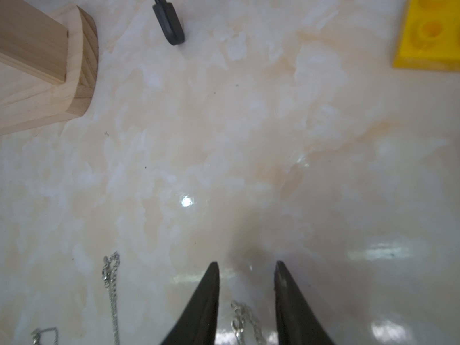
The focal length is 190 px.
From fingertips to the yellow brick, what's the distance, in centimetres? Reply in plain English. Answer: That's about 13.4cm.
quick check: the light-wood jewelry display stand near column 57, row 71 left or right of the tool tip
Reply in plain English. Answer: Left, as far as I can tell.
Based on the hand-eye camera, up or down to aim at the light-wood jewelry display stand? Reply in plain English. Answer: Go up to aim at the light-wood jewelry display stand.
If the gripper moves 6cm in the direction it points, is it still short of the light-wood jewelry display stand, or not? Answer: yes
